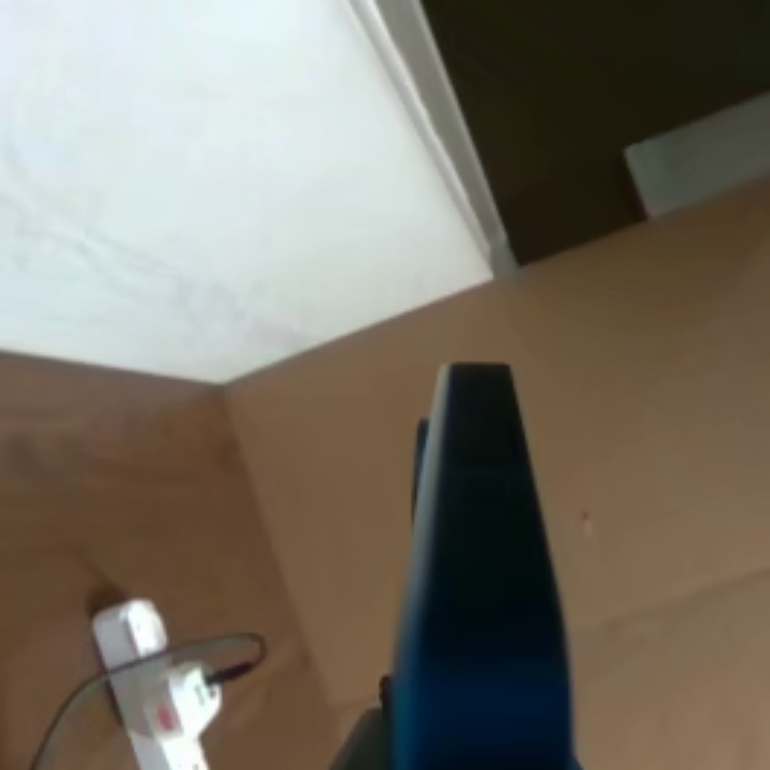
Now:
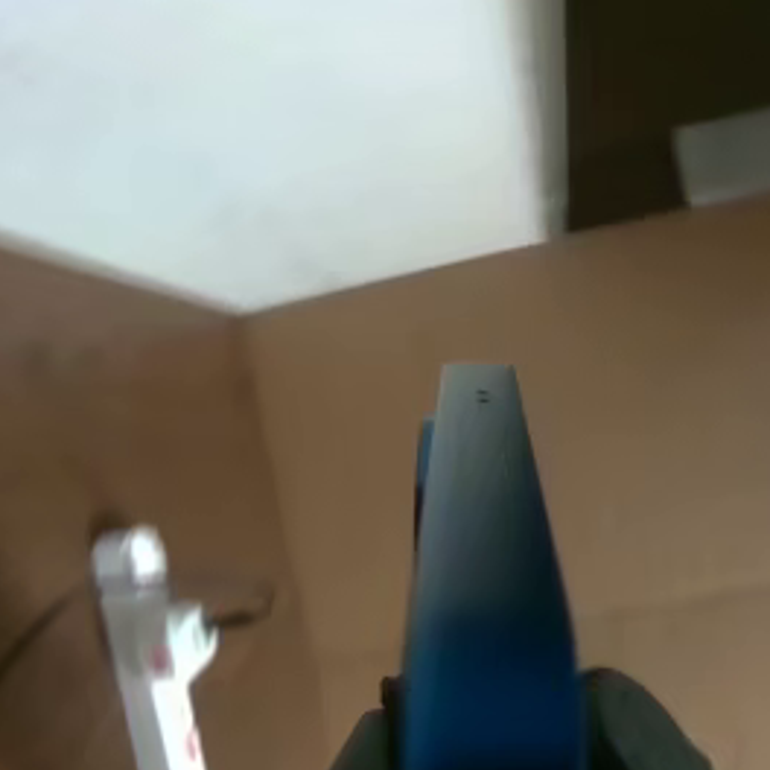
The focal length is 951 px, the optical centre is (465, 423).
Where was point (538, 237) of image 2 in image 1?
[488, 275]
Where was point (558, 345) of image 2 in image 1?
[521, 372]
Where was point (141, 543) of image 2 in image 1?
[139, 614]
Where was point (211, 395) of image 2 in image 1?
[196, 464]
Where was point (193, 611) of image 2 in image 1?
[195, 670]
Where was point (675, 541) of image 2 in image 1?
[658, 543]
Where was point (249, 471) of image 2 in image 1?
[242, 531]
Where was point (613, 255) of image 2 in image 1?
[562, 279]
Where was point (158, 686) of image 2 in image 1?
[169, 744]
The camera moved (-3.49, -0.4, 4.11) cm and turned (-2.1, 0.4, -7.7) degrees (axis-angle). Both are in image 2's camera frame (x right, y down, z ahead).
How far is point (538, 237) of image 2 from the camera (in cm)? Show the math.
Match in image 1: (488, 275)
Lens distortion: small
Corrected for the turn = (488, 275) rotated by (2.1, -0.4, 7.7) degrees = (504, 243)
Parallax in x = 504 - 538 = -34 px
Pixels from centre = 504 - 465 = 39 px
Depth = (focal length * move right - pixels from centre * move ahead) / parallax = (951 * (-3.49) - 39 * 4.11) / (-34) = (-3318.99 - 160.29) / (-34) = -3479.28 / (-34) = 102.3 cm
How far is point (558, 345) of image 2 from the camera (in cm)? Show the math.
Match in image 1: (521, 372)
Lens distortion: small
Corrected for the turn = (521, 372) rotated by (2.1, -0.4, 7.7) degrees = (523, 345)
Parallax in x = 523 - 558 = -35 px
Pixels from centre = 523 - 465 = 58 px
Depth = (focal length * move right - pixels from centre * move ahead) / parallax = (951 * (-3.49) - 58 * 4.11) / (-35) = (-3318.99 - 238.38) / (-35) = -3557.37 / (-35) = 101.6 cm
